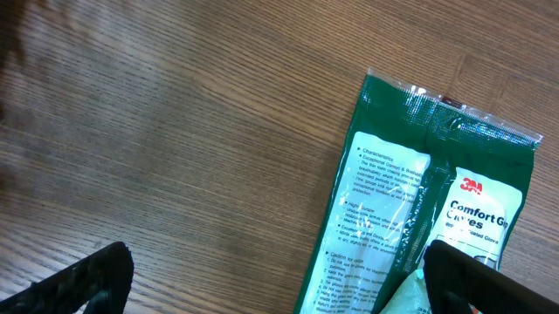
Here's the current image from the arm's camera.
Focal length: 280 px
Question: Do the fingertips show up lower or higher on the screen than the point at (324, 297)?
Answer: Higher

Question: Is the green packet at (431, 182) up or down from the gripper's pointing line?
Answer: Down

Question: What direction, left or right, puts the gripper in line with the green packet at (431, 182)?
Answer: Right

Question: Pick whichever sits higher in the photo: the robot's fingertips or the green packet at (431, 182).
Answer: The green packet at (431, 182)

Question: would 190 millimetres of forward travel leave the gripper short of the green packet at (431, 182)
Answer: No

